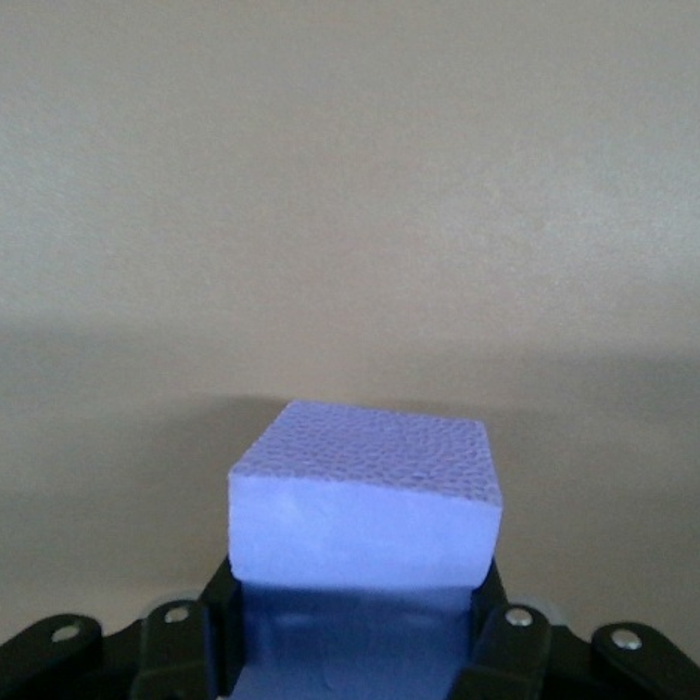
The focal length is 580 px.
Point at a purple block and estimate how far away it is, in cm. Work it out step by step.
Pixel: (353, 498)
Opposite edges: (229, 493), (500, 500)
Apparent span = √((500 - 229)² + (500 - 493)²) = 271 px
Actual span ≈ 5.7 cm
Depth = focal length · actual span / apparent span = 580 · 5.7 / 271 = 12.2 cm
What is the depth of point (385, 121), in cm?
22.4
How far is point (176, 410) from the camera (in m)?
0.224
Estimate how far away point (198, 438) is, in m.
0.227
